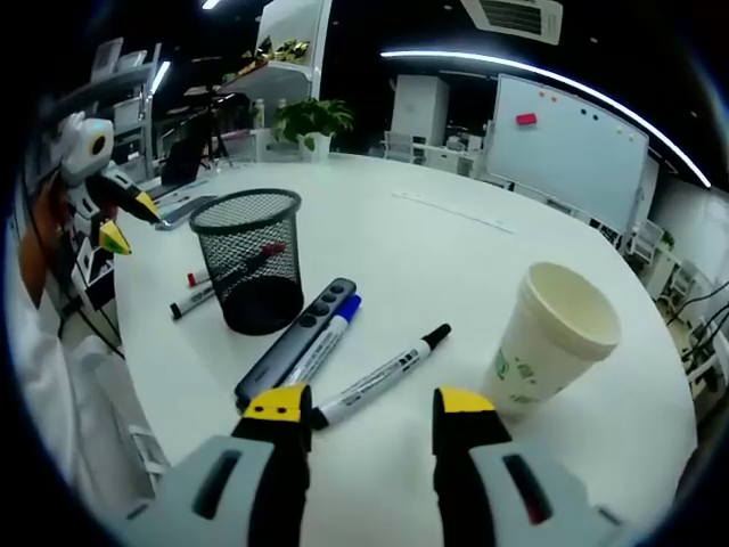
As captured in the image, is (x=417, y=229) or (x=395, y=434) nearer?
(x=395, y=434)

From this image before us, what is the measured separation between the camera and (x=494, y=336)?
0.201 meters

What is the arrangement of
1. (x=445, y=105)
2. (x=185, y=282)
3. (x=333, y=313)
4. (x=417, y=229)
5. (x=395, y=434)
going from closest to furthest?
(x=395, y=434) → (x=333, y=313) → (x=185, y=282) → (x=417, y=229) → (x=445, y=105)

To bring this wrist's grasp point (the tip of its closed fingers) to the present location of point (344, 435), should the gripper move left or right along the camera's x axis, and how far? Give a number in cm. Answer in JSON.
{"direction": "left", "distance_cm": 3.0}

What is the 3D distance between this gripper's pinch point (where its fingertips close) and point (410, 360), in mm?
39

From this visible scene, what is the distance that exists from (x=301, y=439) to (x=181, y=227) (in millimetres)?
479

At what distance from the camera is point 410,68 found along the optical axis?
13.001 ft

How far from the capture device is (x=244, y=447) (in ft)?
0.151

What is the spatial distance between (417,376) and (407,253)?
7.32 inches

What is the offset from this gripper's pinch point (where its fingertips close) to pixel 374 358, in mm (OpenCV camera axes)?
(-12, 9, 48)

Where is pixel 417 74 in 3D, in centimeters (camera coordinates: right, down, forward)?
(101.4, -481.2, 423.8)

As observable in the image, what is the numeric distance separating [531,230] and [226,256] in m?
0.590

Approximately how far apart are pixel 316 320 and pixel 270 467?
14.5cm

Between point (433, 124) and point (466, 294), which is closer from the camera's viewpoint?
point (466, 294)

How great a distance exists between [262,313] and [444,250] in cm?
26.0

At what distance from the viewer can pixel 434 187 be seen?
681 millimetres

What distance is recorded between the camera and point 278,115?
2.844 feet

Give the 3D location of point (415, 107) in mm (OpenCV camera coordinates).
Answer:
(961, -4026, 4739)

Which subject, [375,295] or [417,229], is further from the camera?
[417,229]

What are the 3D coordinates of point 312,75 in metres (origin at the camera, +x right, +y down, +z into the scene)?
(-0.352, -1.113, 0.970)

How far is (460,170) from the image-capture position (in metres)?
2.925

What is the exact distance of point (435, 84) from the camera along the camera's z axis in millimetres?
4196

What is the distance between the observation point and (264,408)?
7.1cm

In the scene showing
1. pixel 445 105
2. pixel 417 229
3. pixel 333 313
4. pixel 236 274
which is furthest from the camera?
pixel 445 105

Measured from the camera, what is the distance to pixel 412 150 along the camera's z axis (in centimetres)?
305.2

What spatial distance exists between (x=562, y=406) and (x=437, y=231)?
32.2 cm

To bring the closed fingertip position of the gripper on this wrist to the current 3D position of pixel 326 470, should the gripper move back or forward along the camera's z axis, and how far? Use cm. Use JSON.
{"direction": "back", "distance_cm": 2.7}
